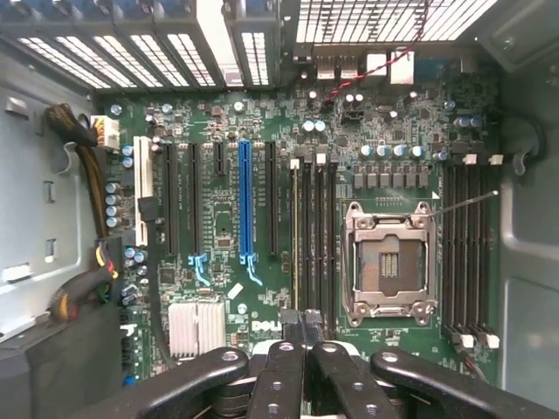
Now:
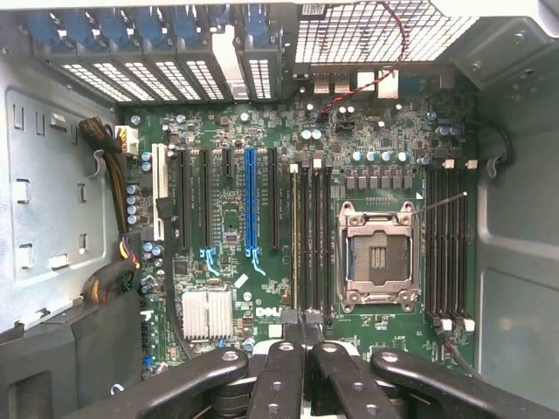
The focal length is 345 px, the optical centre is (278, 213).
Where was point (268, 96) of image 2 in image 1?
[265, 82]
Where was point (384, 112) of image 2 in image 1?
[396, 101]
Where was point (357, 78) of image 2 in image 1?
[367, 61]
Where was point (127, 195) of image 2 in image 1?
[106, 195]
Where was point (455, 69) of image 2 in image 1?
[479, 51]
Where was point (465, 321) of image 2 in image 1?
[488, 337]
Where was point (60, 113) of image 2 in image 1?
[20, 97]
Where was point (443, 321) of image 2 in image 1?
[463, 337]
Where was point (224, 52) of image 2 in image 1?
[212, 25]
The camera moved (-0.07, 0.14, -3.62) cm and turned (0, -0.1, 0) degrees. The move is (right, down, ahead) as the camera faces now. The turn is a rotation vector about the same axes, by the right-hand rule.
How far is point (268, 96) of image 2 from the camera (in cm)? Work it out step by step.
Same point in image 1: (265, 82)
Lens distortion: small
Without the rotation = (265, 82) rotated by (0, 0.1, 0) degrees = (266, 82)
Disparity in y = 82 − 96 = -14 px
Pixels from centre = 82 − 213 = -131 px
Depth = (focal length × move down − pixels from centre × move ahead) ÷ disparity = (345 × 0.14 − (-131) × (-3.62)) ÷ (-14) = (48.3 − 474.22) ÷ (-14) = -425.92 ÷ (-14) = 30.4 cm
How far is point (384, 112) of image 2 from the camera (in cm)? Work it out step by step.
Same point in image 1: (396, 101)
Lens distortion: small
Without the rotation = (396, 101) rotated by (0, 0.1, 0) degrees = (397, 101)
Disparity in x = 397 − 384 = 13 px
Pixels from centre = 397 − 278 = 119 px
Depth = (focal length × move right − pixels from centre × move ahead) ÷ disparity = (345 × (-0.07) − 119 × (-3.62)) ÷ 13 = (-24.15 − (-430.78)) ÷ 13 = 406.63 ÷ 13 = 31.3 cm
